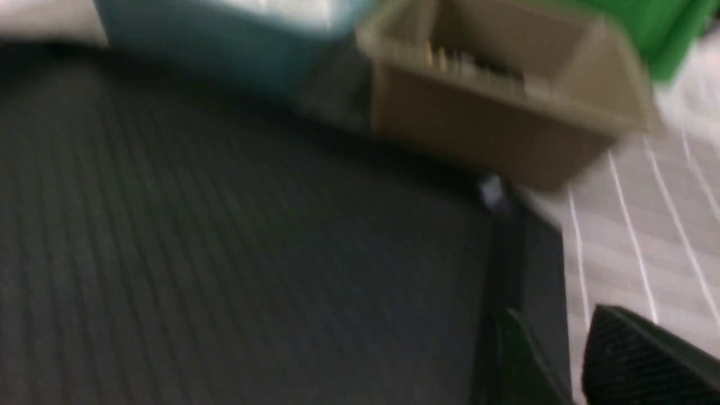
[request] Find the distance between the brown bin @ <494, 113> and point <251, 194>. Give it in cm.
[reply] 17.6 centimeters.
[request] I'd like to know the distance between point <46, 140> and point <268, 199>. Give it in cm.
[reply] 14.4 centimeters.
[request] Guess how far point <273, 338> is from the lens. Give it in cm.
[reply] 24.8 centimeters.
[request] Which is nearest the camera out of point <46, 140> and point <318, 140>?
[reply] Point <46, 140>.
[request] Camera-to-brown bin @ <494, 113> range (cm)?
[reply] 35.8 centimeters.
